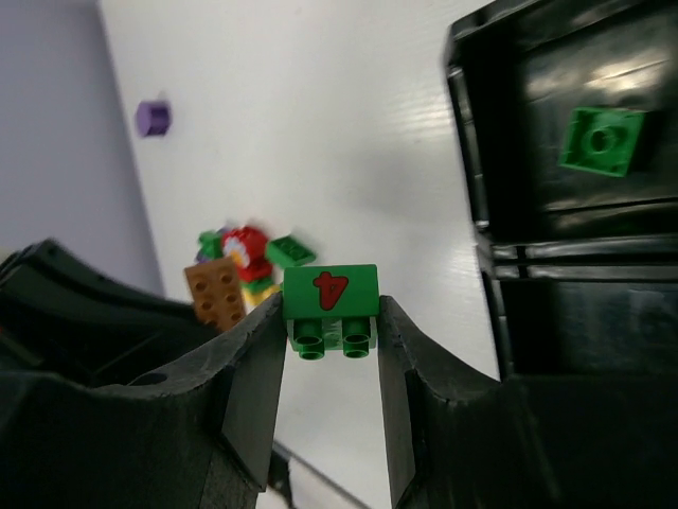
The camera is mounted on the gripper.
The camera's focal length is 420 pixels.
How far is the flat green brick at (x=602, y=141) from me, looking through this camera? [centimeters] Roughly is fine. 22 cm.
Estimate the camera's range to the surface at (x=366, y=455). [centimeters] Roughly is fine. 48 cm.
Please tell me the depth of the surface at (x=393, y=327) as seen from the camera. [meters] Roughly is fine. 0.11 m.
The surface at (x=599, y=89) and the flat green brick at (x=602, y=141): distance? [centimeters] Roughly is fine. 3 cm.
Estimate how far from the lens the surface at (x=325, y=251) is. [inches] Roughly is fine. 17 in.
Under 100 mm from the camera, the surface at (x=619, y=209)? No.
